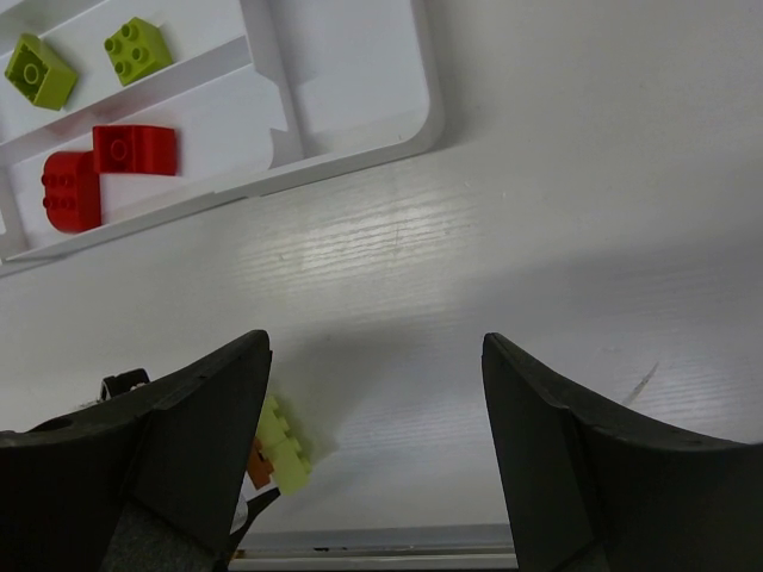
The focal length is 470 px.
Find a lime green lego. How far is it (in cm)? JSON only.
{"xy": [38, 72], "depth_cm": 32.3}
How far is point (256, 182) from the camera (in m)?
0.27
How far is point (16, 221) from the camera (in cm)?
37.4
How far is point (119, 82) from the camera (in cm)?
32.8
